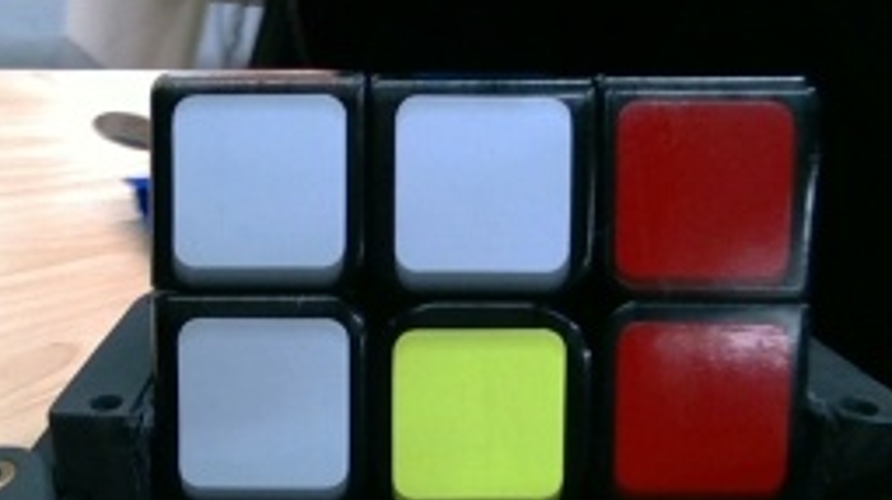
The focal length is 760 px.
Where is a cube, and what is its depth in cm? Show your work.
Position in the image: (480, 410)
Endpoints: (393, 421), (564, 421)
Span in the image = 564 − 393 = 171 px
Physical span ≈ 1.6 cm
Distance = focal length × physical span ÷ span in the image = 760 × 1.6 ÷ 171 = 7.1 cm
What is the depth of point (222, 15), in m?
1.939
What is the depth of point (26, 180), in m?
0.380
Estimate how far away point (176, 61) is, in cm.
192.5
